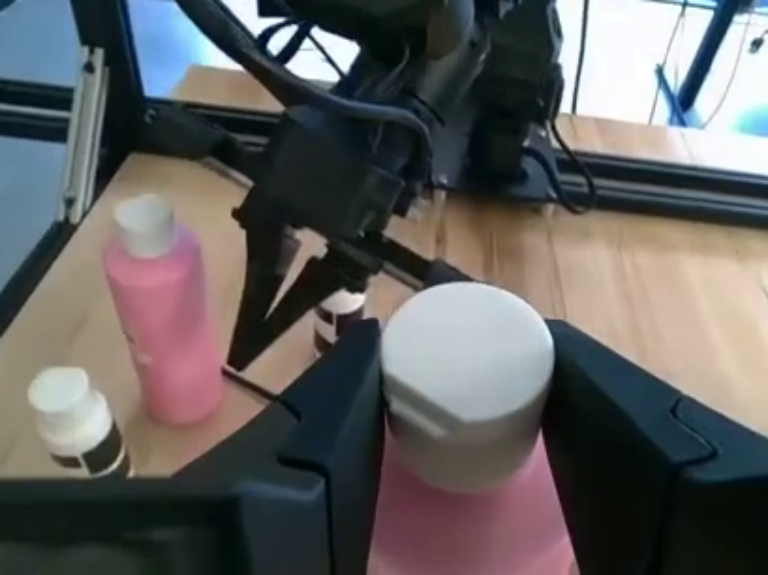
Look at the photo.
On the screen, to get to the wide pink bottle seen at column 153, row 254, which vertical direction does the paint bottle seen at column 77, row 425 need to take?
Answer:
up
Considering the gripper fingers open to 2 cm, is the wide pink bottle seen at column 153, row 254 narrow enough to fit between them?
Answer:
no
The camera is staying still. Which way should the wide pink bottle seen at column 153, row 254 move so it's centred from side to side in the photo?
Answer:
right
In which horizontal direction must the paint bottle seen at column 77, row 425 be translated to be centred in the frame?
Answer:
right
